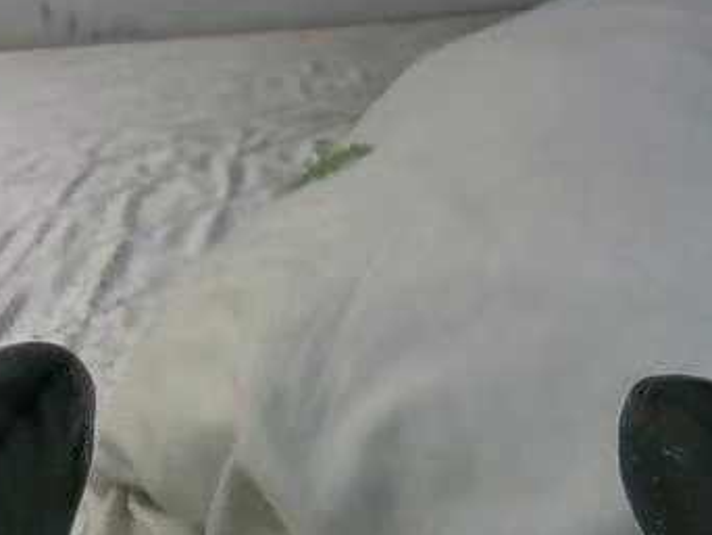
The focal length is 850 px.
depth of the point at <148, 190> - 0.736 m.
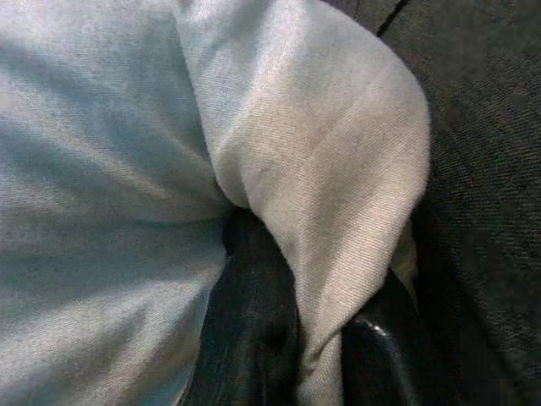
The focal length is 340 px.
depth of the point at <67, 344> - 0.069 m.
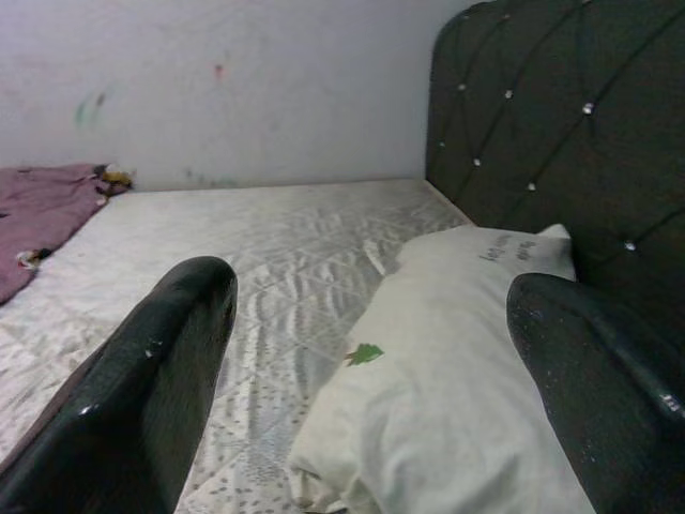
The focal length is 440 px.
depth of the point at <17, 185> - 1.349 m.
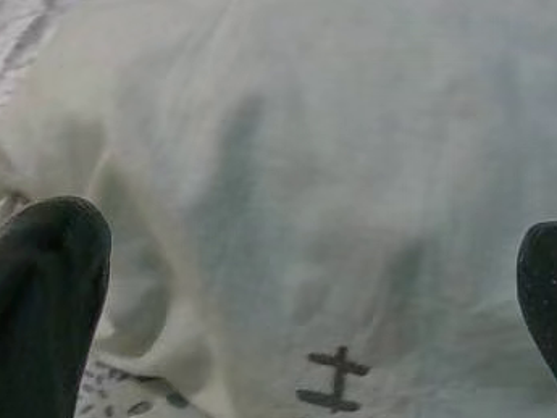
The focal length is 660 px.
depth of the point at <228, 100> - 0.204 m.
